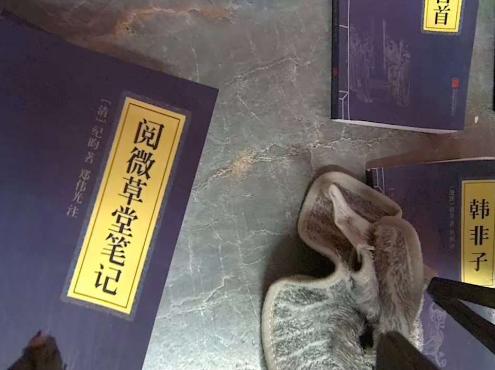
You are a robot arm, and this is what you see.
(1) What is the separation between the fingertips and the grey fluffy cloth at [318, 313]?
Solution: about 182 mm
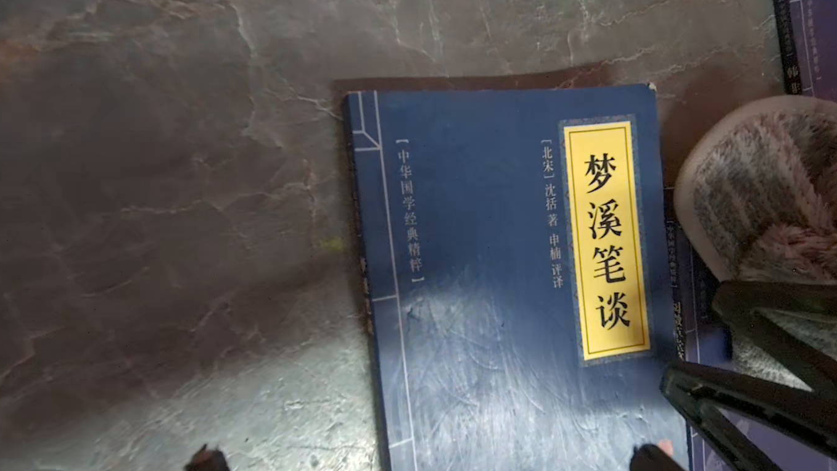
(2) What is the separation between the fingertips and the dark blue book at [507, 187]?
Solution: about 106 mm
